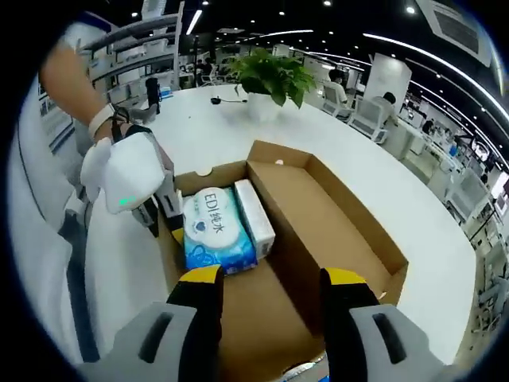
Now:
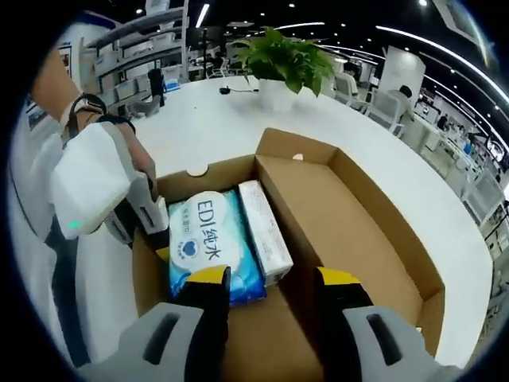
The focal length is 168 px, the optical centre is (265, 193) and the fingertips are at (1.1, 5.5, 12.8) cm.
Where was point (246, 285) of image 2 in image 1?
[242, 251]
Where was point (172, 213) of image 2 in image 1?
[185, 202]
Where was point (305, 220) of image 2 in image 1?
[286, 209]
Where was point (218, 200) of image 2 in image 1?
[220, 193]
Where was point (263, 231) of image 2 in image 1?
[254, 214]
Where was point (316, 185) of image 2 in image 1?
[293, 183]
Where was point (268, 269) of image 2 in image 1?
[258, 238]
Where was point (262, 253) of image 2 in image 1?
[253, 228]
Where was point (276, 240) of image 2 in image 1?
[263, 220]
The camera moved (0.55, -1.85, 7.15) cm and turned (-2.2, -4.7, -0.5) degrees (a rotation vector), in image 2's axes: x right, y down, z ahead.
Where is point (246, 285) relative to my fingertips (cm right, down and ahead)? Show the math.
Match in image 1: (242, 251)
Lens distortion: too large to triangulate
Depth by eye ≈ 13.8 cm
Right of the camera ≈ -1.8 cm
Down from the camera ≈ 8.4 cm
Offset = (right, down, depth) - fingertips = (-1.8, 8.4, 13.8) - (1.1, 5.5, 12.8) = (-2.9, 2.9, 1.0) cm
Between the fingers? no
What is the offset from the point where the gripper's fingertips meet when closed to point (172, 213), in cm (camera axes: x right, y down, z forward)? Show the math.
Match in image 1: (185, 202)
Lens distortion: too large to triangulate
Depth by eye ≈ 17.5 cm
Right of the camera ≈ -10.8 cm
Down from the camera ≈ 2.3 cm
Offset = (right, down, depth) - fingertips = (-10.8, 2.3, 17.5) - (1.1, 5.5, 12.8) = (-11.9, -3.2, 4.7) cm
Between the fingers? no
